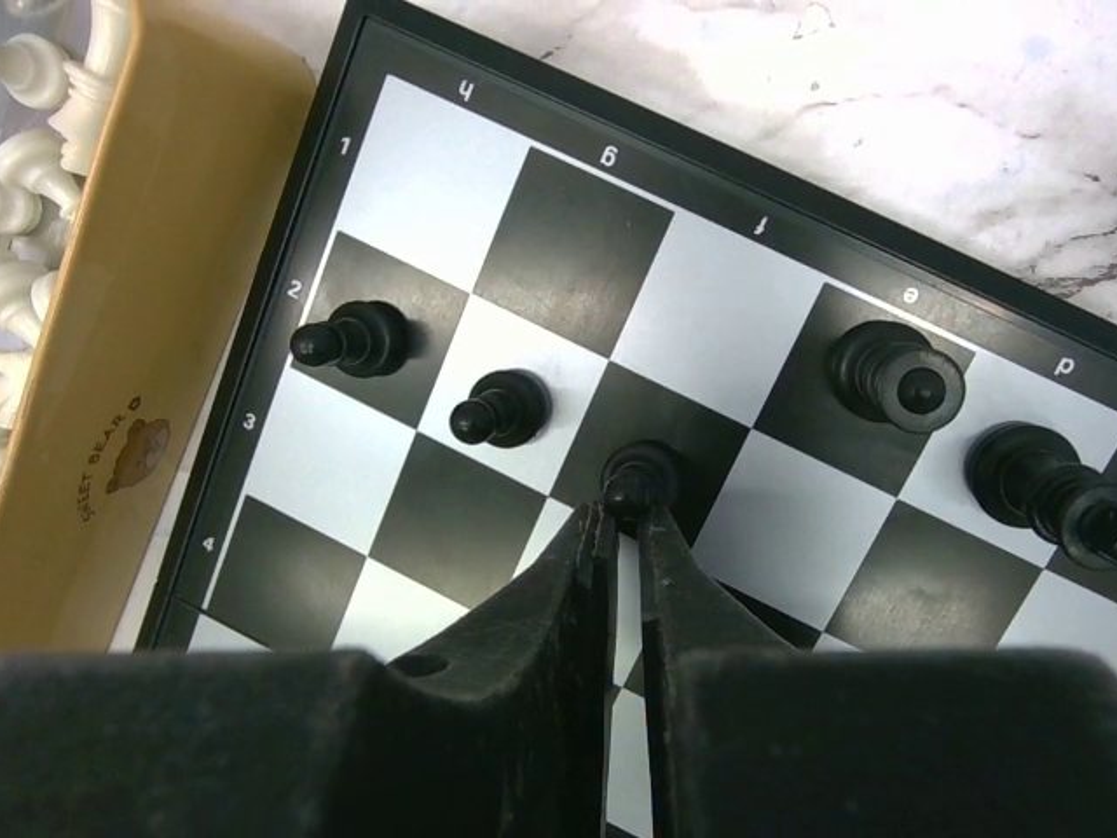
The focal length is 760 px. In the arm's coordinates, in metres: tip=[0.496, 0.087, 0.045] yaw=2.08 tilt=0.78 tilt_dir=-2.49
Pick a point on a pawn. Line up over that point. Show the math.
Pawn: at (639, 468)
Where the gripper would land: (633, 510)
Gap right in the image ≈ 0.002 m
Gap up in the image ≈ 0.009 m
Image right, in the arm's axes = (cos(yaw), sin(yaw)) = (cos(2.08), sin(2.08)) = (-0.487, 0.873)
Image up, in the arm's axes = (-sin(yaw), cos(yaw)) = (-0.873, -0.487)
Move = gap right × image right + gap up × image up = 0.002 × (-0.487, 0.873) + 0.009 × (-0.873, -0.487) = (-0.009, -0.003) m
Goal = tip + move = (0.496, 0.087) + (-0.009, -0.003) = (0.487, 0.084) m
Length of the move = √((-0.009)² + (-0.003)²) = 0.009 m
Lined up before the move (within 0.02 m)? 0.009 < 0.02, so yes
